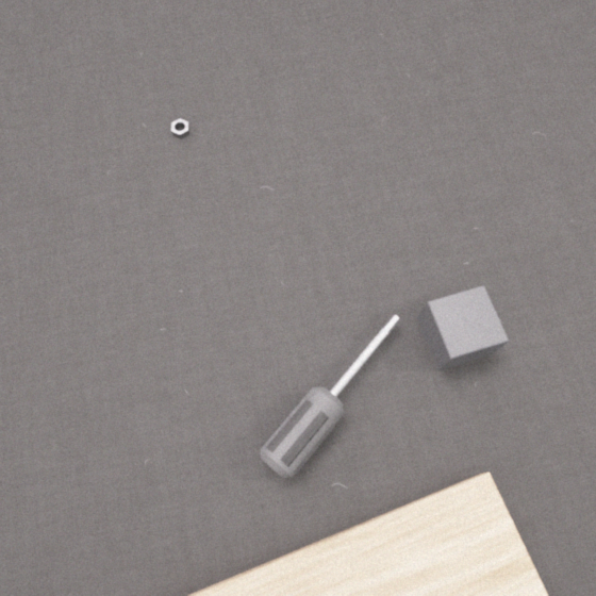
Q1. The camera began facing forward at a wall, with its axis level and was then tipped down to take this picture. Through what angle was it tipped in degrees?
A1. 70°

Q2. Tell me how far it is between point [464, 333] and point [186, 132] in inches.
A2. 8 inches

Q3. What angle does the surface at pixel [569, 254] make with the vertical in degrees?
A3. 90°

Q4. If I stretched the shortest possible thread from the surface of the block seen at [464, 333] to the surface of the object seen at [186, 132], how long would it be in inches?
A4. 7 inches

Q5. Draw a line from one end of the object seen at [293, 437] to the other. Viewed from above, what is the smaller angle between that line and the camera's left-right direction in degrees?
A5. 50°

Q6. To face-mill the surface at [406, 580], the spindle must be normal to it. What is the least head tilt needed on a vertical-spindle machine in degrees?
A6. 0°

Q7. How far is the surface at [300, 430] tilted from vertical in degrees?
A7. 82°

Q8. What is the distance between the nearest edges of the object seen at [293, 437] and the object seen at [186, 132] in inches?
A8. 6 inches

